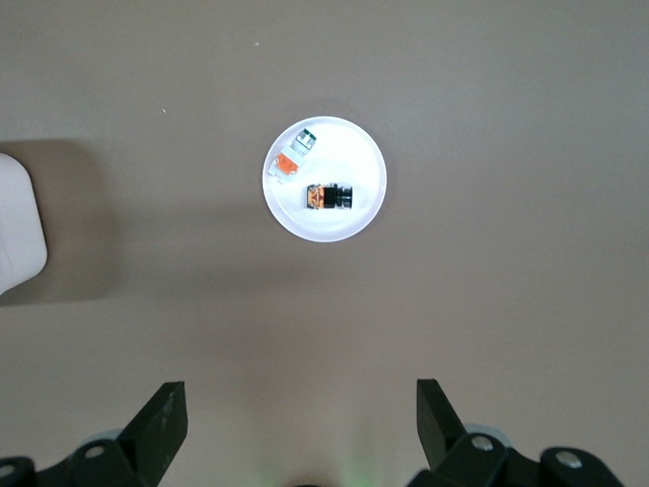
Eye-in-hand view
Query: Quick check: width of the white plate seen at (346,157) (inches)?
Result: About 7.2 in.
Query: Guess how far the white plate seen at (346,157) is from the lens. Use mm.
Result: It's about 584 mm away.
